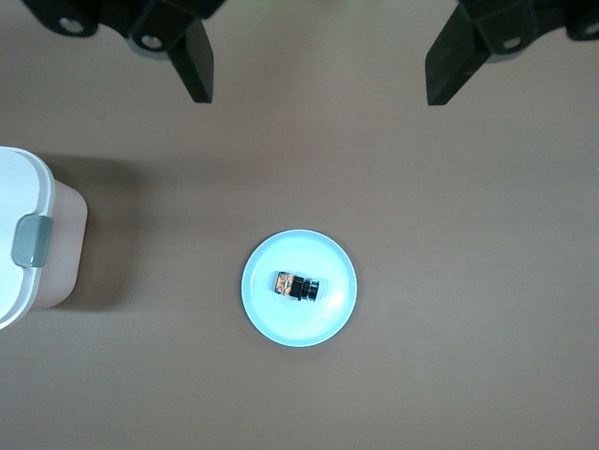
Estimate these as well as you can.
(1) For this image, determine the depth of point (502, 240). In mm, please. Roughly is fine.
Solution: Maybe 620 millimeters.
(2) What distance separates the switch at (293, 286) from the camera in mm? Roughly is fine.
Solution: I'd say 573 millimeters.
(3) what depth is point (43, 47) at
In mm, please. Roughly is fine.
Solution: About 652 millimeters.
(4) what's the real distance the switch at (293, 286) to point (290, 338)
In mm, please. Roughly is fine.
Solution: Estimated: 83 millimeters.
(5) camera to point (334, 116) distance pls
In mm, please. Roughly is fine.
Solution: Point (334, 116) sits about 645 millimeters away.
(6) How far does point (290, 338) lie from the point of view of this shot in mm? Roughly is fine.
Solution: The depth is 575 millimeters.
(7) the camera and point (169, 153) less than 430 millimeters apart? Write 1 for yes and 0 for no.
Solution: 0
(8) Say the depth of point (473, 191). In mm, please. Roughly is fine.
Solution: The depth is 631 millimeters.
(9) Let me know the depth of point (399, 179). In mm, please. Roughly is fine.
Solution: Estimated at 631 millimeters.
